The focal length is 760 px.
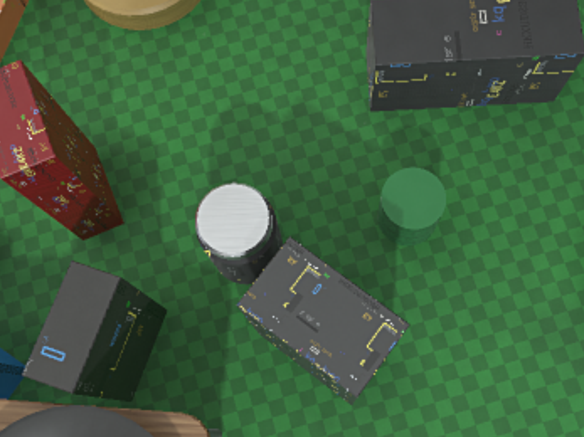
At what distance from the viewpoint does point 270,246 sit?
23.48 inches

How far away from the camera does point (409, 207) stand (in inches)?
24.78

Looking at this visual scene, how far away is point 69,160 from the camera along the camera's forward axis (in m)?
0.57

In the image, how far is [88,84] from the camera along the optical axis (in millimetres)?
741

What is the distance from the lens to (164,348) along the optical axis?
0.67 m

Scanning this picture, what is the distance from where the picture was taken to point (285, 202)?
2.291 ft

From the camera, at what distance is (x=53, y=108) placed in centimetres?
59.4

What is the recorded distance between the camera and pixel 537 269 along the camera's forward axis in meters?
0.67
